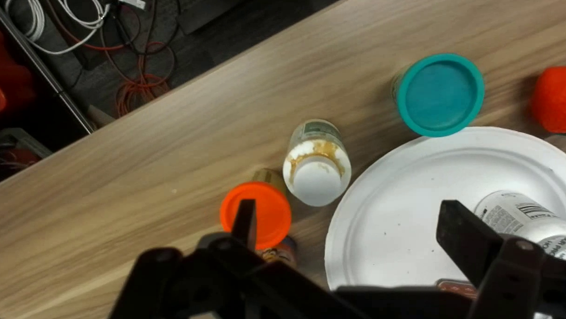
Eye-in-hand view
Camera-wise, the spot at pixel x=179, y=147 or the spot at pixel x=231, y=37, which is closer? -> spot at pixel x=179, y=147
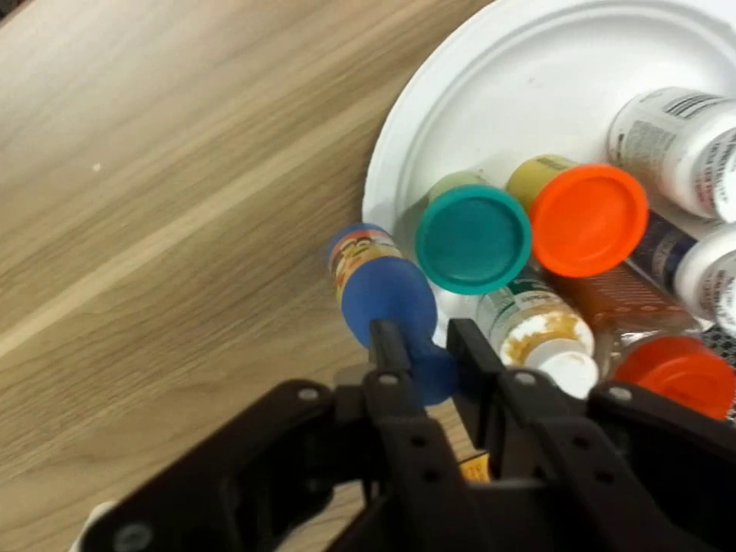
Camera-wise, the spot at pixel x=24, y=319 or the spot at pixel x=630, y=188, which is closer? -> spot at pixel x=630, y=188
